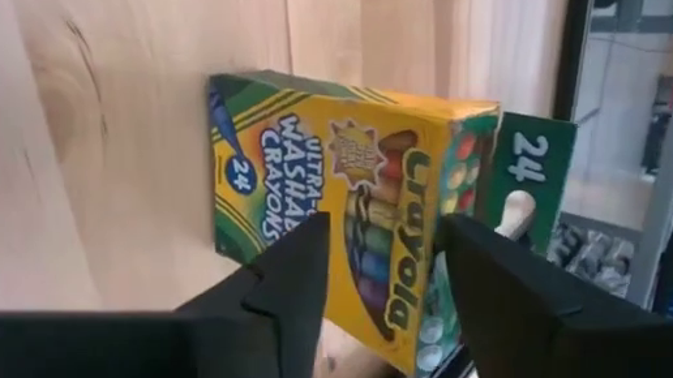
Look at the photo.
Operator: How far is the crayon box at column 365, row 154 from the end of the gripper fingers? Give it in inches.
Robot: 0.8 inches
